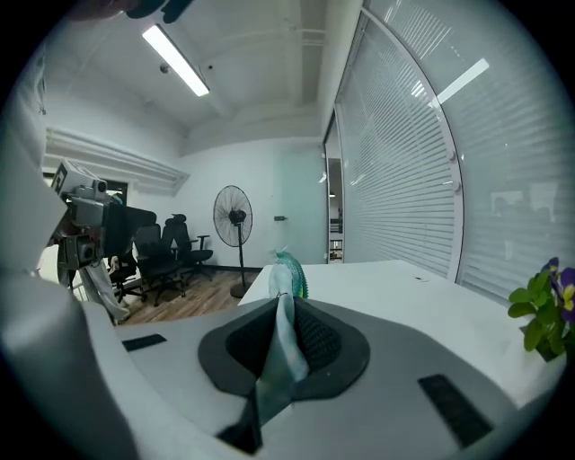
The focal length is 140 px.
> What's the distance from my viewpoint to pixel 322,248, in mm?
2363 mm
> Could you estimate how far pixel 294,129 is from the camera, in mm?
2236 mm
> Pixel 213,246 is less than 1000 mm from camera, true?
no
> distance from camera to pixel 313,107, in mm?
2188 mm
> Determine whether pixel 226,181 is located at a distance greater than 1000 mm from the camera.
yes
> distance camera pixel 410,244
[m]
0.478 m
